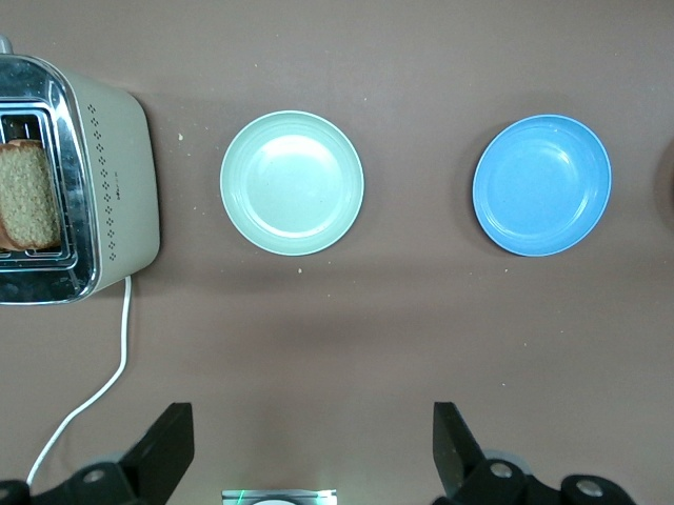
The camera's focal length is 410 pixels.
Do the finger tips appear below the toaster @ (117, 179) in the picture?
yes
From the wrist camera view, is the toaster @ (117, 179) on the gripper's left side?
yes
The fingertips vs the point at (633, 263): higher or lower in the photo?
lower
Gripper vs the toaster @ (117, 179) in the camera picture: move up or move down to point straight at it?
up
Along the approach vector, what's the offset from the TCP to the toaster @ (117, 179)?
312 mm
